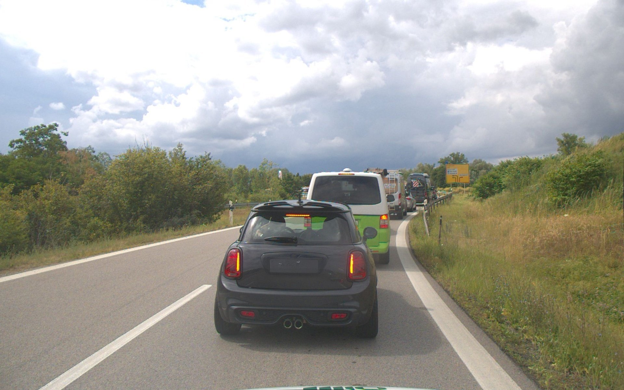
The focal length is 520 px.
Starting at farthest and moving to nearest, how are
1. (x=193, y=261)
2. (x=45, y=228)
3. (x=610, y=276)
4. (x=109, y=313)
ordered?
(x=45, y=228)
(x=193, y=261)
(x=610, y=276)
(x=109, y=313)

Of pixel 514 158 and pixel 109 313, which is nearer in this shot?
pixel 109 313

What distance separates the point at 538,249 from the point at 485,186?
58.9 m

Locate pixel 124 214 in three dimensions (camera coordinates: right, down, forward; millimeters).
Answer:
(-9931, 1096, 27132)

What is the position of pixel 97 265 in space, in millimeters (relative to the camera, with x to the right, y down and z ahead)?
(-4588, 1467, 10938)

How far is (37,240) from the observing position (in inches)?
796

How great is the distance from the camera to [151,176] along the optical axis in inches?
1078

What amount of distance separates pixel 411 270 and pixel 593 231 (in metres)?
5.49

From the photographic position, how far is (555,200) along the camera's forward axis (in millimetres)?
24406

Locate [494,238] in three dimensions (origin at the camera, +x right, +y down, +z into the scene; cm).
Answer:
(574, 144, 1693)

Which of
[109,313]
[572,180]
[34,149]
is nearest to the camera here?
[109,313]

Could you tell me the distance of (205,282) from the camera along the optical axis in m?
8.95

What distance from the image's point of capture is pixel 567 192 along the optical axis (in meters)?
24.2

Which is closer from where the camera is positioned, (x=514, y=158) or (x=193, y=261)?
(x=193, y=261)

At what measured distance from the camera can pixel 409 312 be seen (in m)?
6.86

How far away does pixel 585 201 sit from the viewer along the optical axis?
909 inches

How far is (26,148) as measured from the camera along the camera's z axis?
70.2 meters

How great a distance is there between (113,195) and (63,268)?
16959 millimetres

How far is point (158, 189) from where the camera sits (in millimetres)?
28157

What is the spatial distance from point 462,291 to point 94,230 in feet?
60.2

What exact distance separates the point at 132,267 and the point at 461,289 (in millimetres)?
6491

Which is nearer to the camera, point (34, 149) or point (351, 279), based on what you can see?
point (351, 279)

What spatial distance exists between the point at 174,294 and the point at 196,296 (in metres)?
0.35
